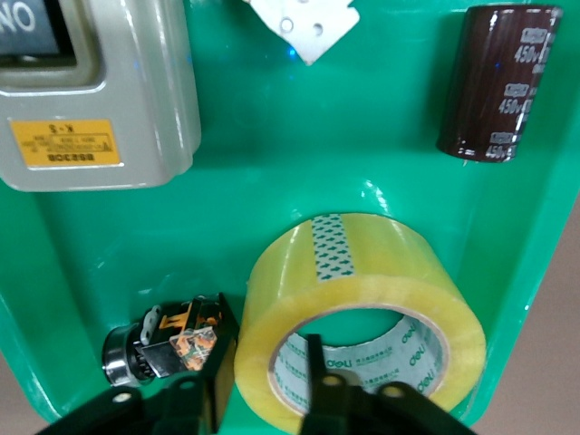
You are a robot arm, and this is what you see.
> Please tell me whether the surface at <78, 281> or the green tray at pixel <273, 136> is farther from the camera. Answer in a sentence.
Depth comparison of the surface at <78, 281> and the green tray at pixel <273, 136>: the farther is the surface at <78, 281>.
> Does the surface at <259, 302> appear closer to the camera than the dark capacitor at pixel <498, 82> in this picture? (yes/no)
No.
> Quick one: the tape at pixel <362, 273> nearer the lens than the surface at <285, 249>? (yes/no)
Yes.
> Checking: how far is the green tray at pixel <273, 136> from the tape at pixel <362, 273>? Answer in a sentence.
The estimated distance from the tape at pixel <362, 273> to the green tray at pixel <273, 136> is 2.8 inches.
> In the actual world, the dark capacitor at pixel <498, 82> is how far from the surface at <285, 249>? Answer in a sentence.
Measured point to point, the dark capacitor at pixel <498, 82> and the surface at <285, 249> are 4.2 inches apart.
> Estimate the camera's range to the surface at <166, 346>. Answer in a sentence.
From where the picture was taken, the surface at <166, 346> is about 7.0 inches away.
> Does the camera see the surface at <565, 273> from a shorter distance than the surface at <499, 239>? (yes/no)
No.
